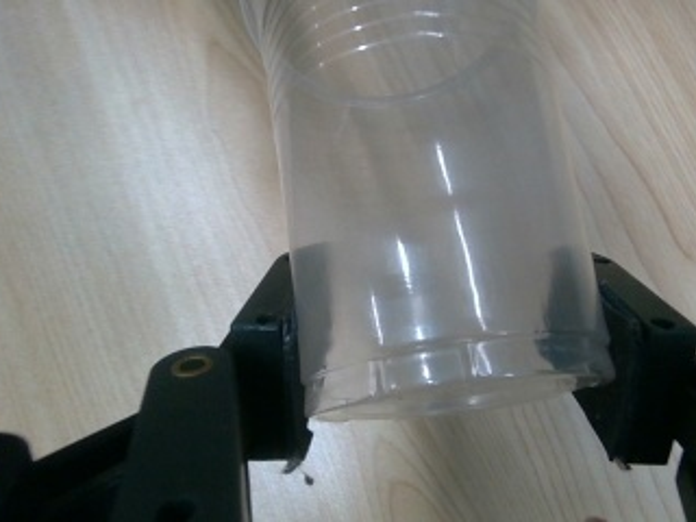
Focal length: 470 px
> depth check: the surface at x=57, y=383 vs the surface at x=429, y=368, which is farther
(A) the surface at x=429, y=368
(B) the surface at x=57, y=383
B
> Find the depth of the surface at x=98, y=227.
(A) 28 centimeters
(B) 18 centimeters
B
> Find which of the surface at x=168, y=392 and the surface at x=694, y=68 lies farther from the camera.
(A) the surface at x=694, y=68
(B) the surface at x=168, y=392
A
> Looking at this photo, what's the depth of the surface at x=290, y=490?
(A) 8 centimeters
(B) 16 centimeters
B
